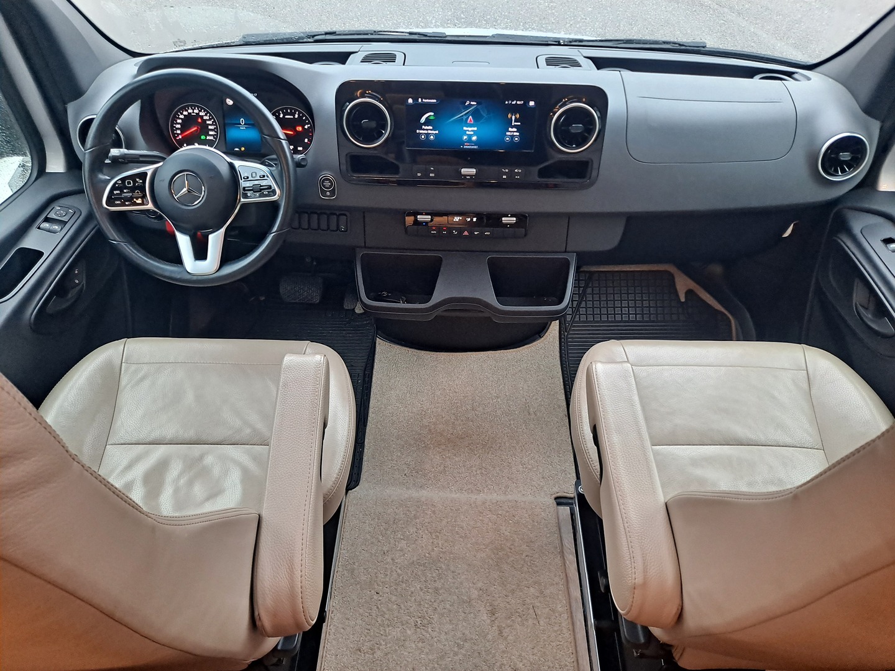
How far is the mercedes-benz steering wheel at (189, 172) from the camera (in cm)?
117.9
